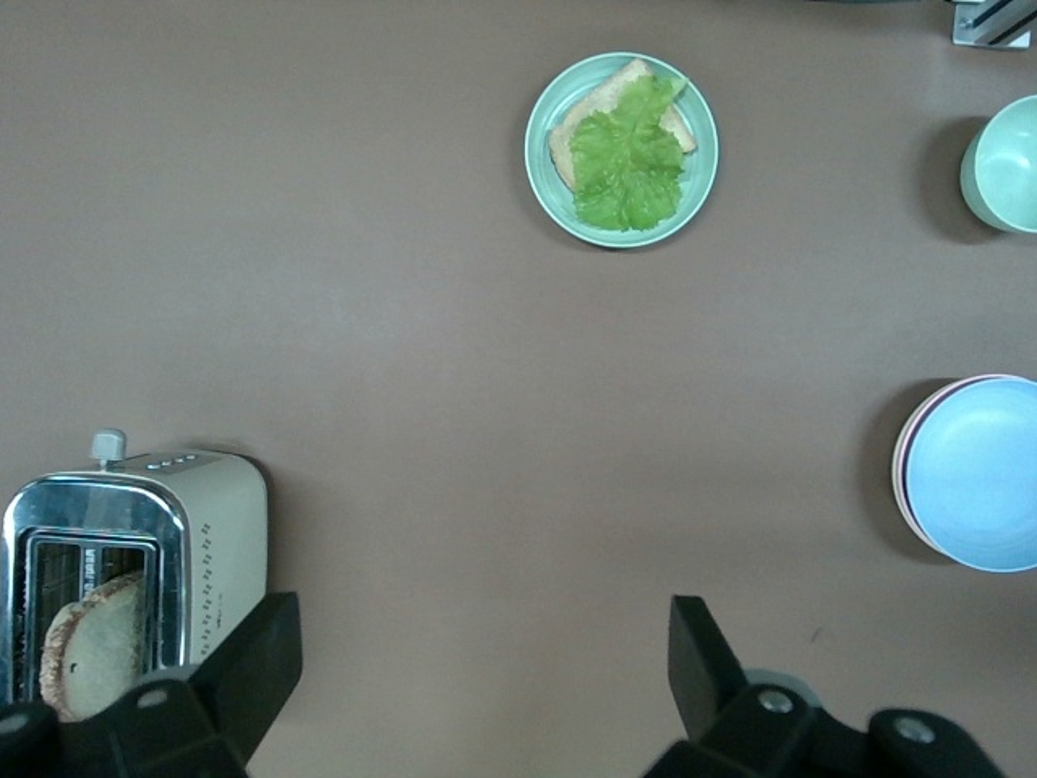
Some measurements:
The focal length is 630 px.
Prompt: To pick up the blue plate at (571,88), how wide is it across?
Response: 0.20 m

Prompt: Camera distance of the blue plate at (571,88)?
Response: 0.65 m

